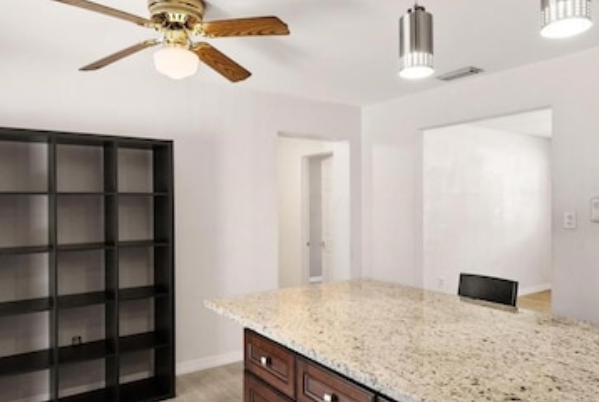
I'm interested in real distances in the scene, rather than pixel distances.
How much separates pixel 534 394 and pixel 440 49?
260 centimetres

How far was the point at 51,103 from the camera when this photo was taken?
3.25m

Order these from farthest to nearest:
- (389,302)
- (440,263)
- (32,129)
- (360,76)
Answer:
(440,263) > (360,76) > (32,129) > (389,302)

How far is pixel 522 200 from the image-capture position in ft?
22.3

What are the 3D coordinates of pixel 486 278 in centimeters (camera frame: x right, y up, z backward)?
(100, -42, -237)

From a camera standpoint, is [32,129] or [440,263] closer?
[32,129]

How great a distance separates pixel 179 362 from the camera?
3.71m

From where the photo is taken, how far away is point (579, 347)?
4.62ft

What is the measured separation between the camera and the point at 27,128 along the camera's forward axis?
3.16 meters

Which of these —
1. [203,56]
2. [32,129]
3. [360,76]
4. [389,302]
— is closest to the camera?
[389,302]

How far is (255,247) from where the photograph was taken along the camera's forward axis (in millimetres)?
4161

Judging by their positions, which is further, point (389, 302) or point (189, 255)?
point (189, 255)

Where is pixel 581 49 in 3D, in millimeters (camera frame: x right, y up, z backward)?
(1976, 1055, -3122)

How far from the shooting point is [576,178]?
3.20 meters

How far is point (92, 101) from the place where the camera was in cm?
340

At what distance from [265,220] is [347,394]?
2.95 m

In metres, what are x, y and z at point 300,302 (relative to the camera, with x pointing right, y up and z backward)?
(0.01, -0.47, -2.05)

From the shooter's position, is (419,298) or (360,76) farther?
(360,76)

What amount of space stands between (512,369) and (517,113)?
2.96 m

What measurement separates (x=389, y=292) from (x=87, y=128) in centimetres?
252

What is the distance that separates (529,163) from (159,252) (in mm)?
5920

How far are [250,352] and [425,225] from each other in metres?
3.35

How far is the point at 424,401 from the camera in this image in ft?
3.43
